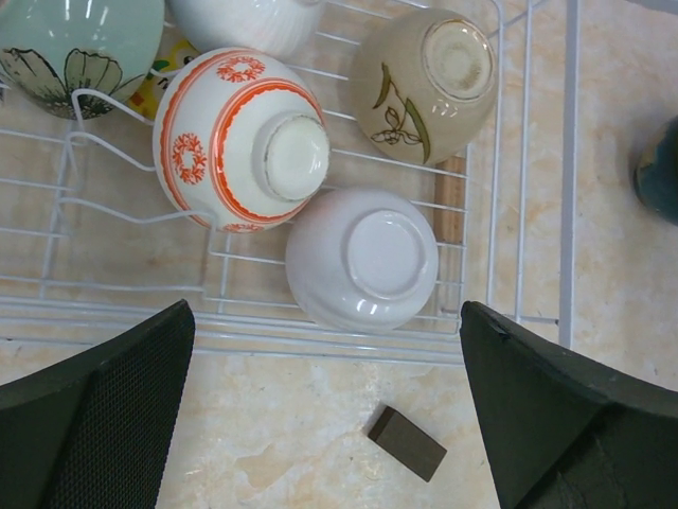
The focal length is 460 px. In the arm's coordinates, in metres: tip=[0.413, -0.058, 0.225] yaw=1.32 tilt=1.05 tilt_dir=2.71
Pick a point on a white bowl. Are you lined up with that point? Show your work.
White bowl: at (361, 251)
Going straight down, the gripper lands at: (244, 320)
Error right in the picture: about 0.060 m
Error up in the picture: about 0.042 m
Picture right, in the arm's axes = (cos(yaw), sin(yaw)) = (cos(1.32), sin(1.32)) = (0.248, 0.969)
Picture up, in the arm's axes = (-sin(yaw), cos(yaw)) = (-0.969, 0.248)
Move = error right * picture right + error up * picture up = 0.060 * (0.248, 0.969) + 0.042 * (-0.969, 0.248) = (-0.026, 0.069) m
Target = tip + move = (0.413, -0.058) + (-0.026, 0.069) = (0.387, 0.011) m
Distance to move = sqrt((-0.026)^2 + 0.069^2) = 0.074 m
Lined up (within 0.02 m)? 0.074 >= 0.02, so no
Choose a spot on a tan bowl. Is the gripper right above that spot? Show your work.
Tan bowl: at (424, 66)
Going straight down, the gripper lands at: (244, 320)
Error right in the picture: about 0.100 m
Error up in the picture: about 0.168 m
Picture right, in the arm's axes = (cos(yaw), sin(yaw)) = (cos(1.32), sin(1.32)) = (0.248, 0.969)
Picture up, in the arm's axes = (-sin(yaw), cos(yaw)) = (-0.969, 0.248)
Move = error right * picture right + error up * picture up = 0.100 * (0.248, 0.969) + 0.168 * (-0.969, 0.248) = (-0.138, 0.139) m
Target = tip + move = (0.413, -0.058) + (-0.138, 0.139) = (0.275, 0.081) m
Distance to move = sqrt((-0.138)^2 + 0.139^2) = 0.196 m
Lined up (within 0.02 m)? 0.196 >= 0.02, so no
